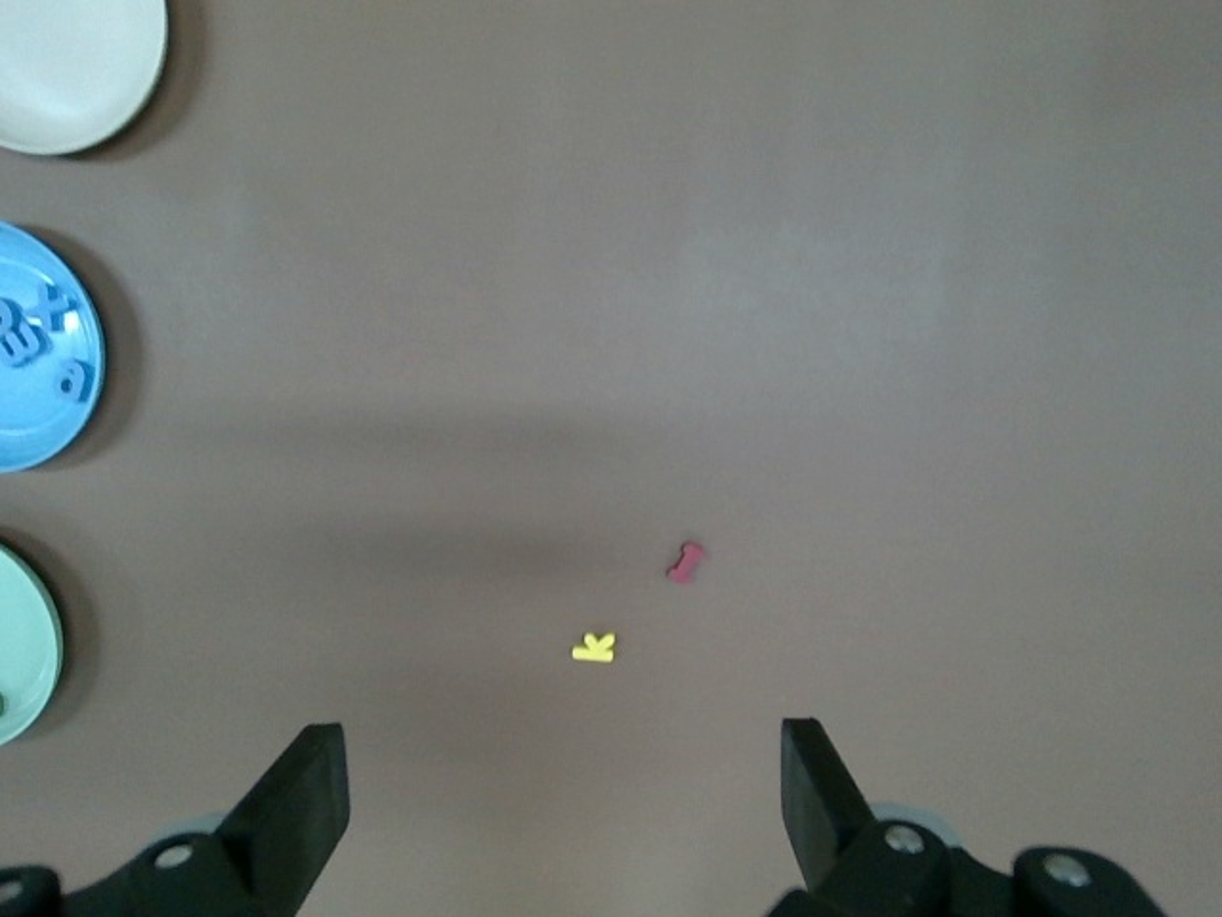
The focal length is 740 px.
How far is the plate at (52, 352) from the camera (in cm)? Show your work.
True span ≈ 15.6 cm
Opposite edges: (52, 253), (52, 455)
Span in the image = 455 − 253 = 202 px
Depth = focal length × true span / span in the image = 740 × 15.6 / 202 = 57.1 cm
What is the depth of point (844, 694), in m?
0.597
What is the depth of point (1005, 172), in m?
0.530
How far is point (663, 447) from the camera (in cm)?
57.5
